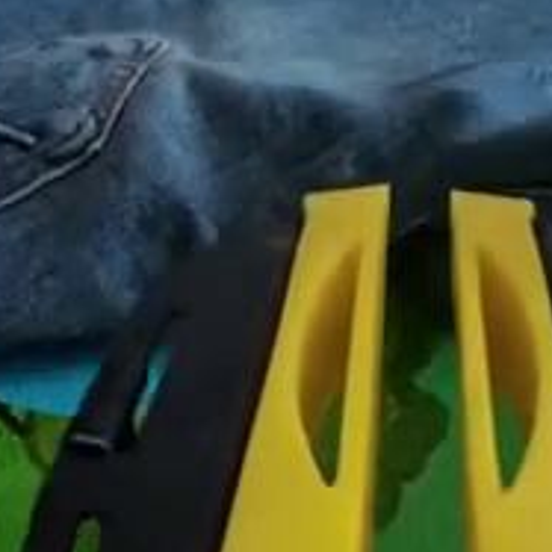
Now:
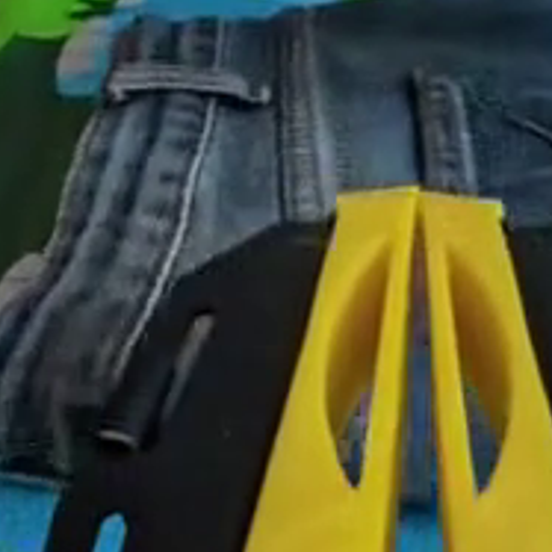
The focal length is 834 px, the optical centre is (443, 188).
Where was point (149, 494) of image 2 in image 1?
on the gripper
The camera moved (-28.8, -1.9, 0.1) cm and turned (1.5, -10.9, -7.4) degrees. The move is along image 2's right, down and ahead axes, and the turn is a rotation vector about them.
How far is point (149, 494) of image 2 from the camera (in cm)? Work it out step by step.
Same point in image 1: it moves with the camera, so can't triangulate
Depth ≈ 7.6 cm
